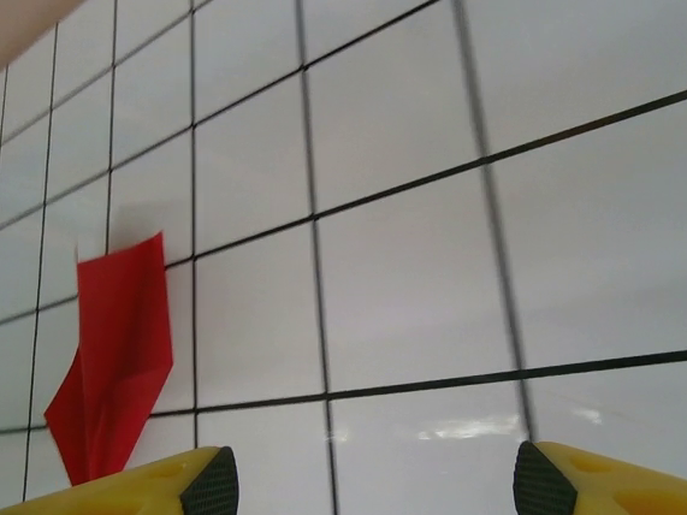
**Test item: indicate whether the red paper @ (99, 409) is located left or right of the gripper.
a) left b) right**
a)

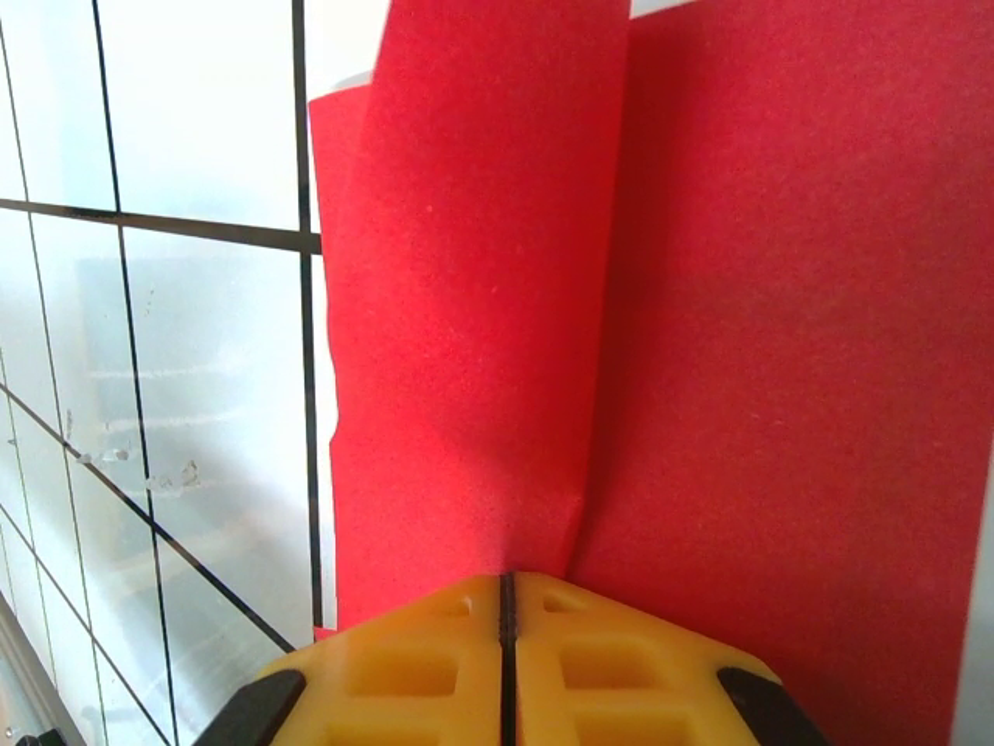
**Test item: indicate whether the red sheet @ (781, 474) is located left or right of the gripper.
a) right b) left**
a)

